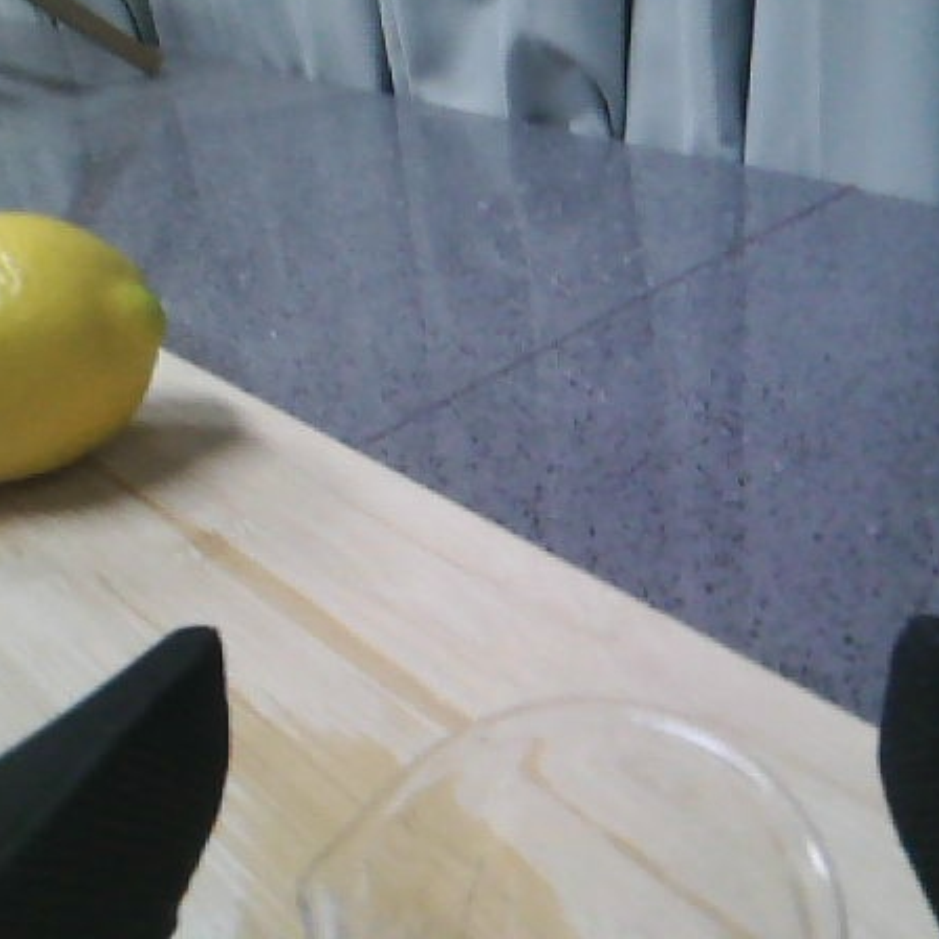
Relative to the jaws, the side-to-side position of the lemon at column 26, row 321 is 127 mm left.
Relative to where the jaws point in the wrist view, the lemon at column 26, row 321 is 6 mm up.
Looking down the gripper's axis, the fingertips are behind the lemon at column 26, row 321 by 138 mm.
